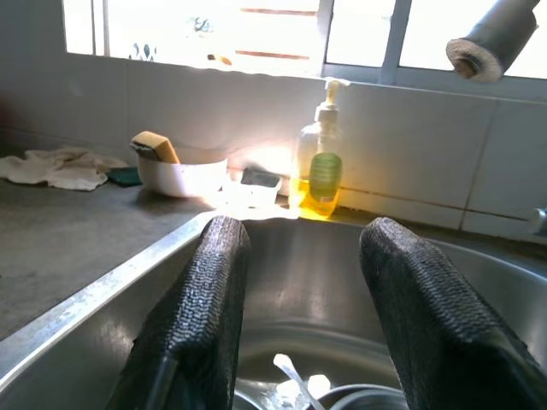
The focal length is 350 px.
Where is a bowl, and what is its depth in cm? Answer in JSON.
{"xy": [194, 178], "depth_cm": 49.1}
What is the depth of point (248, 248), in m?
0.097
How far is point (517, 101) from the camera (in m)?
0.459
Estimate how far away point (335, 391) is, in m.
0.371
